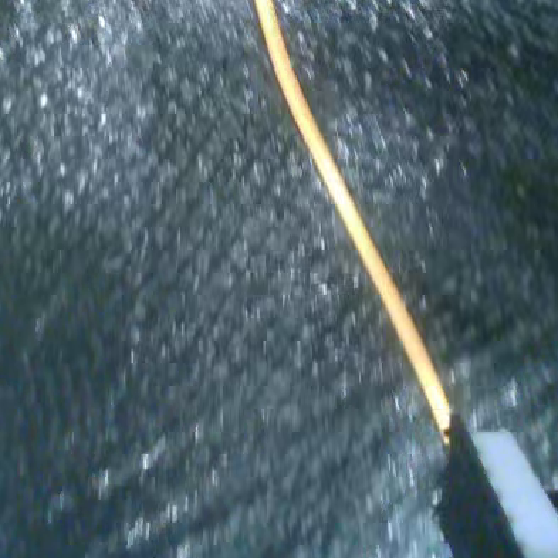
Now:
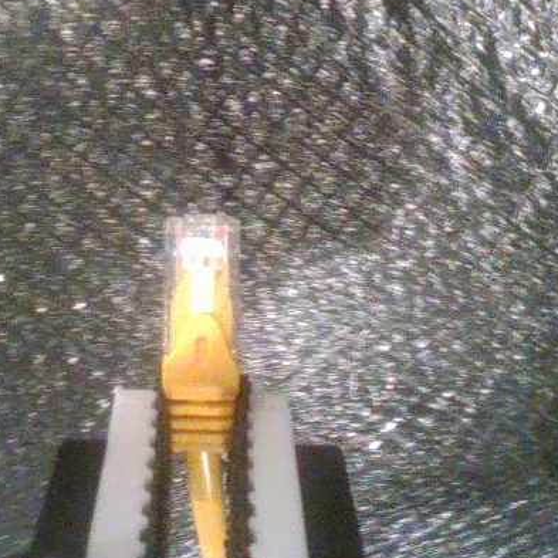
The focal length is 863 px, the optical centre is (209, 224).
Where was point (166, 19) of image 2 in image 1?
out of view
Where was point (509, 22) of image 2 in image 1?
out of view
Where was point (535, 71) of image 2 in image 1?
out of view
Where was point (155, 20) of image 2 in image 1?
out of view
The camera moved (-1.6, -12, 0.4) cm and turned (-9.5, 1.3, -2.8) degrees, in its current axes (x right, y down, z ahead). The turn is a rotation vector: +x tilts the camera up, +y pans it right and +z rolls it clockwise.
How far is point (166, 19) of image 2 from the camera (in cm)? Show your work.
Match in image 1: out of view, so can't triangulate
Depth ≈ 26.2 cm
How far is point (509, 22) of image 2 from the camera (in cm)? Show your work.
Match in image 1: out of view, so can't triangulate
Depth ≈ 25.9 cm
